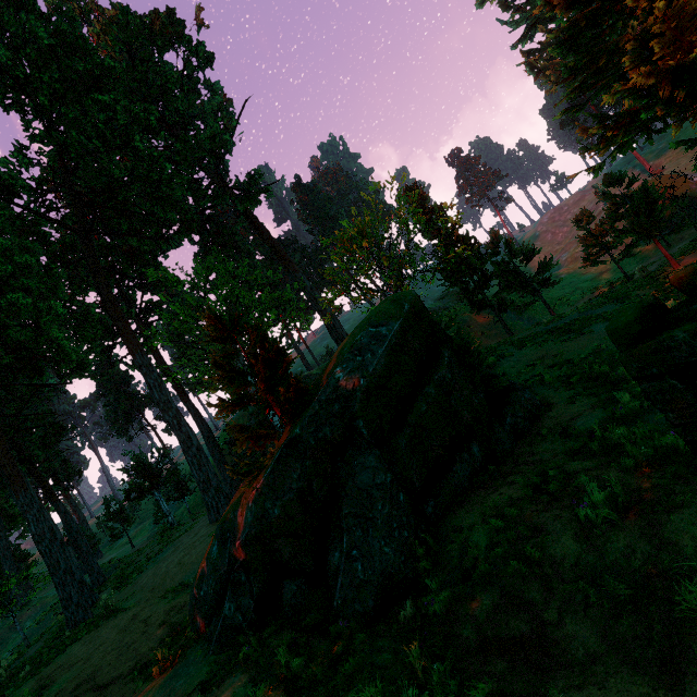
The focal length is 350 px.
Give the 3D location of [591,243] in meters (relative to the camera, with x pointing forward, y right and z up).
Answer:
(24.53, 17.13, 7.40)

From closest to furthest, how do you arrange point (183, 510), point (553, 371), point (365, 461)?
point (365, 461), point (553, 371), point (183, 510)

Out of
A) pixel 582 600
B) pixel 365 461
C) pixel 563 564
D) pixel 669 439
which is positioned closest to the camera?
pixel 582 600

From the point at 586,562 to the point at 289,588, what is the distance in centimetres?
493

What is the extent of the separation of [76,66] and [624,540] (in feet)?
113

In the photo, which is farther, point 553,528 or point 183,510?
point 183,510

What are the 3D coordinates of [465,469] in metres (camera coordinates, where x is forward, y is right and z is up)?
(6.96, 2.34, -2.43)

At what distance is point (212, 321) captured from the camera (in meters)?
8.80

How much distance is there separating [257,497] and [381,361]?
143 inches

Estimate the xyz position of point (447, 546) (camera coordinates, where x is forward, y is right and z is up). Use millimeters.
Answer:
(5844, 1653, -3315)

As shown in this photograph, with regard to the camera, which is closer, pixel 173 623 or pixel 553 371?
pixel 173 623

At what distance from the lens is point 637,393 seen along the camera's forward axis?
7.14m

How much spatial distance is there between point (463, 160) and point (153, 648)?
266ft

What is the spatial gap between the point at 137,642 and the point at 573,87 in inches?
901

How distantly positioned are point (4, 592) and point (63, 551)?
9.78 metres

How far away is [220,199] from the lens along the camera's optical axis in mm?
27047

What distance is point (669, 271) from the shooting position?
728 inches

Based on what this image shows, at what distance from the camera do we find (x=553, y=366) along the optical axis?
1128 centimetres

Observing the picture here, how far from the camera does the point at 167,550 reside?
18.1 m

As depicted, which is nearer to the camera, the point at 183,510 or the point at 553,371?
the point at 553,371

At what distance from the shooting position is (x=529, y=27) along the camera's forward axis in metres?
49.8

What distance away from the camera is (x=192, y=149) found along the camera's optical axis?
83.1 ft

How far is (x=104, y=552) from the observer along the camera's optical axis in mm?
48000
